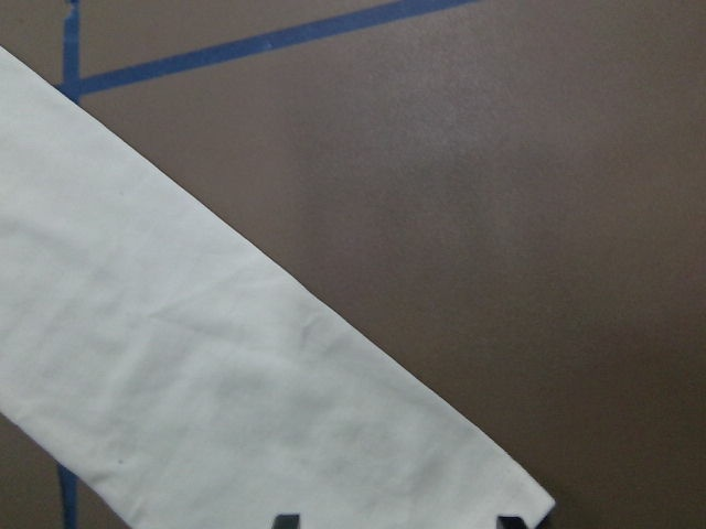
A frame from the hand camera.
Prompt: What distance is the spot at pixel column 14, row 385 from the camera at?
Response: 243mm

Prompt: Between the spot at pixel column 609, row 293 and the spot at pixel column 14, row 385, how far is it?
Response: 271mm

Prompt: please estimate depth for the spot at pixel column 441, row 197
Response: 222mm

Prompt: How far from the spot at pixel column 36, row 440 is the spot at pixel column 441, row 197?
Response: 216mm

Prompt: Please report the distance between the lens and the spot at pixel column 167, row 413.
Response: 225mm

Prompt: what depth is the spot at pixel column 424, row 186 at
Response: 225mm

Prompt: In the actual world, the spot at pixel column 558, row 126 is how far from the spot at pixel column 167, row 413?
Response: 212mm

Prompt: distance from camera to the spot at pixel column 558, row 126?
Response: 219mm

